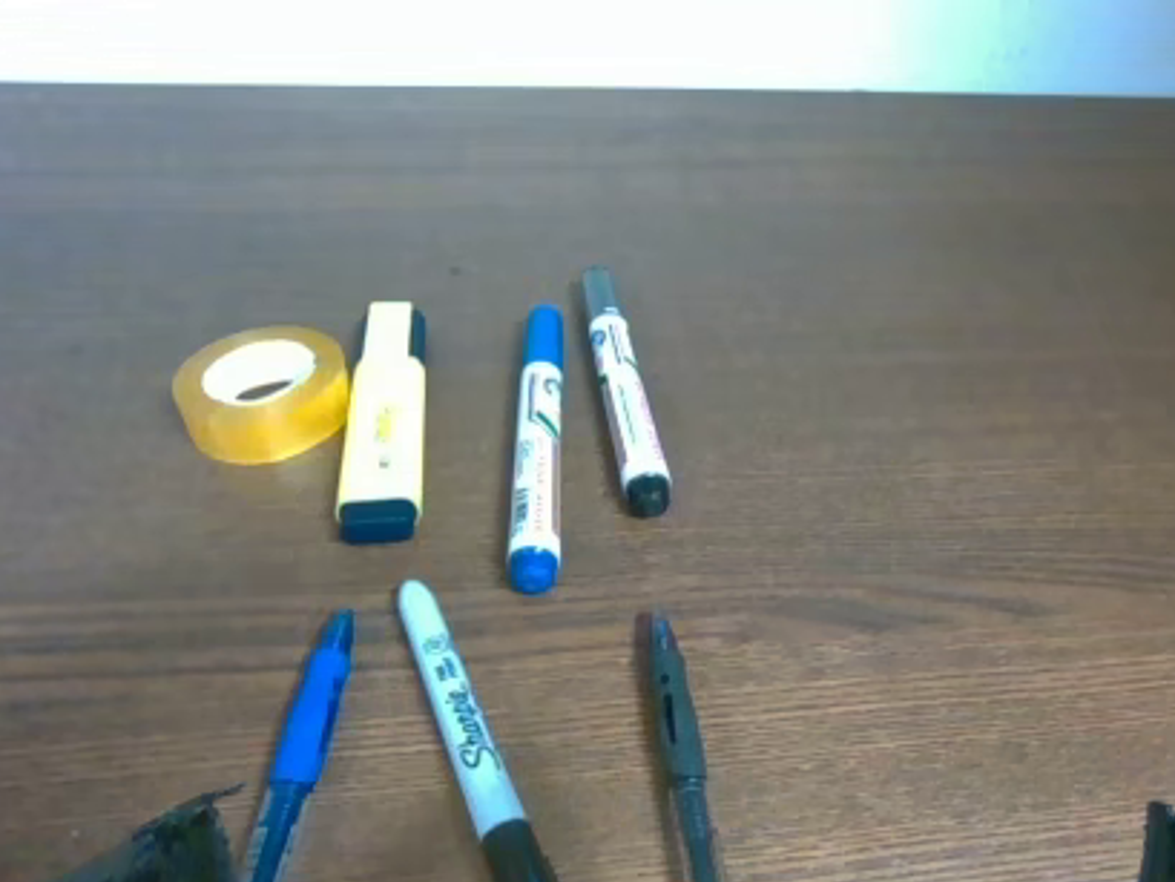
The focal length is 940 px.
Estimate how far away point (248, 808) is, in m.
0.23
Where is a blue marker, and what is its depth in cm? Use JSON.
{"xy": [308, 734], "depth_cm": 24.0}
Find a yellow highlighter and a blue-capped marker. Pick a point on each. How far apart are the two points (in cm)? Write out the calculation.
Yellow highlighter: at (383, 435), depth ≈ 31.0 cm
Blue-capped marker: at (538, 415), depth ≈ 32.6 cm
Difference in the image plane ≈ 5.0 cm
Depth difference = 32.6 - 31.0 = 1.6 cm
Straight-line distance = √(difference in the image plane² + depth difference²) = √(5.0² + 1.6²) = 5.2 cm
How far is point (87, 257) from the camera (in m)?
0.40
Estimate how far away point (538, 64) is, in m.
0.56
